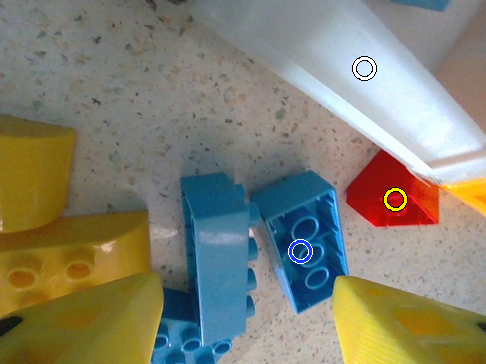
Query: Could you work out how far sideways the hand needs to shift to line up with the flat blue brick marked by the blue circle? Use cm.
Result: Maybe 2.3cm right.
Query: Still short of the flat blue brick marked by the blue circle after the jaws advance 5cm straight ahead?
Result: No.
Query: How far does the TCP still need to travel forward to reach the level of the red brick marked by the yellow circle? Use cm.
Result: Roughly 5.4cm.
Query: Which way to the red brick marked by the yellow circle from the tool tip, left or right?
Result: I'd say right.
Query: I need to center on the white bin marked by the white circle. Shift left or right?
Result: Looks like right.
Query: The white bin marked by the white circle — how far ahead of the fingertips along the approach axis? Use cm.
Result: 1.9cm.
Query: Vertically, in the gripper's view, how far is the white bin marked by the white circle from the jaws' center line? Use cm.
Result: Moving 6.4cm up aligns it.
